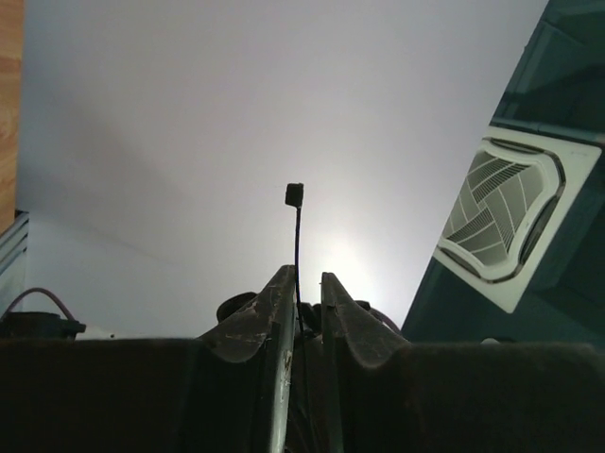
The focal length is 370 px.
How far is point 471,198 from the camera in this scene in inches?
89.03

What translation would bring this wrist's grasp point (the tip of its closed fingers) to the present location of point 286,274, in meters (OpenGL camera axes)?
(-0.007, 0.002, 0.015)

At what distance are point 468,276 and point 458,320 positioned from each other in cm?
31.2

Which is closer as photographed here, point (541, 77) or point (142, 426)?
point (142, 426)

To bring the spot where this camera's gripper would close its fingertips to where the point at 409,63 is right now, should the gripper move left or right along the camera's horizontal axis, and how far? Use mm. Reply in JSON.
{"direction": "right", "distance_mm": 209}

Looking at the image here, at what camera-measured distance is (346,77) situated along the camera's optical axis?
0.733 metres

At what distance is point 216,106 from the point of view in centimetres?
69.3

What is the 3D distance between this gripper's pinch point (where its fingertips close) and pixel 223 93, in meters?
0.624

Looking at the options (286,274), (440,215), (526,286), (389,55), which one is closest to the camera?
(286,274)

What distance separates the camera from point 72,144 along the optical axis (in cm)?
64.8

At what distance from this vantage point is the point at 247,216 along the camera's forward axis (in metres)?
0.792

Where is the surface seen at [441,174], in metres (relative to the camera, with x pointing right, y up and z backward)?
(0.318, 0.133, -0.878)

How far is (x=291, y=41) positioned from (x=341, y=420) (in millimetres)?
733

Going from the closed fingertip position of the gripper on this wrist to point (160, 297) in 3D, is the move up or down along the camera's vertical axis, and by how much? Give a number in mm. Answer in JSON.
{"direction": "down", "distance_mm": 132}

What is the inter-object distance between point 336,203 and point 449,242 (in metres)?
1.783

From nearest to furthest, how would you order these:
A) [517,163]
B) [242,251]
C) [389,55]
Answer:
[389,55] < [242,251] < [517,163]

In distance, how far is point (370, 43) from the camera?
71.9 centimetres

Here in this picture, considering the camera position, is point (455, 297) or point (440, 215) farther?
point (455, 297)

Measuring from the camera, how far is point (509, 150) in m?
2.067

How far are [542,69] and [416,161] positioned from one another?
2.096 meters

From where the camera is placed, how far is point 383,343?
7.6 centimetres

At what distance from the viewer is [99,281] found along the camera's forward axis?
76.5 centimetres

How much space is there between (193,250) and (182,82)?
1.102ft

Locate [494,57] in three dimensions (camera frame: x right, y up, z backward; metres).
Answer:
(0.409, 0.379, -0.800)

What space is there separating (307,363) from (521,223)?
81.36 inches

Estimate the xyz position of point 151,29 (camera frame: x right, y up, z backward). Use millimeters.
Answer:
(-264, 338, -615)

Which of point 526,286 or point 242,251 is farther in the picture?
point 526,286
